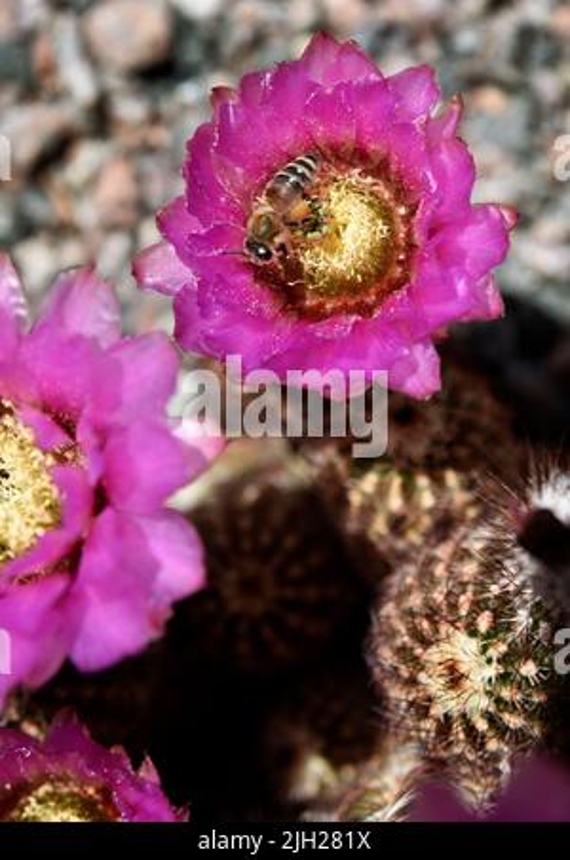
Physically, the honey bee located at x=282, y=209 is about 0.014 metres in length.
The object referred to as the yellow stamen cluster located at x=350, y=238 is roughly 0.014 metres long.
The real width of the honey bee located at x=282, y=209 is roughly 0.006 metres.
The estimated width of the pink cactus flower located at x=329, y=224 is 0.041 metres.
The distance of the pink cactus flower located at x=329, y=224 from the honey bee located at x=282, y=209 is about 0.011 metres.
